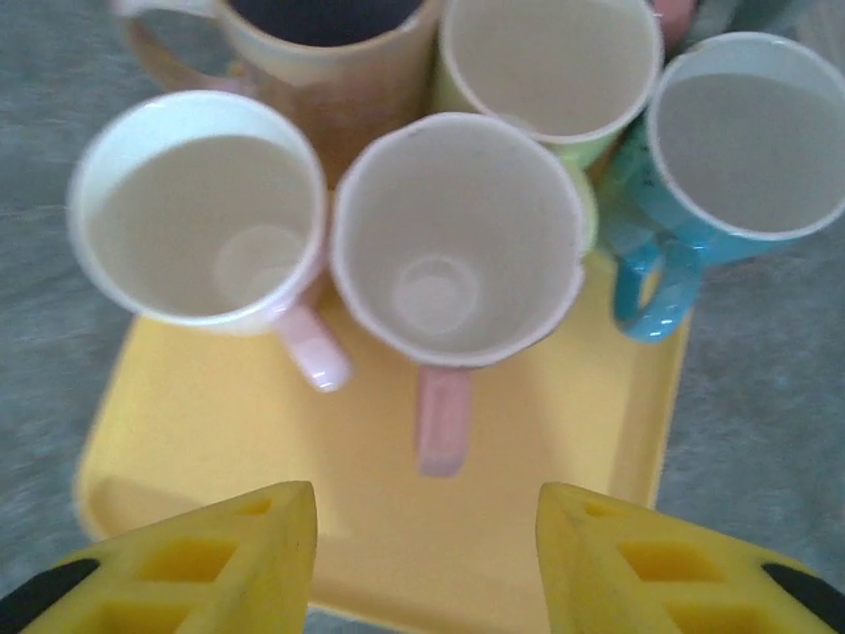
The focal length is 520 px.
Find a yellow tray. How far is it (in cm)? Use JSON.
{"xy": [172, 436], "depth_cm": 25.4}
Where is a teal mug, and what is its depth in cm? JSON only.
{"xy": [746, 145], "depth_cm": 19.5}
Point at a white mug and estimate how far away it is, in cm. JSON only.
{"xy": [200, 226], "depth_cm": 23.6}
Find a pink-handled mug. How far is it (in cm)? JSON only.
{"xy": [456, 250], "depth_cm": 24.3}
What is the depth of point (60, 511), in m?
0.25
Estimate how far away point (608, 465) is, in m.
0.27
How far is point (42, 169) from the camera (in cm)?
27.5
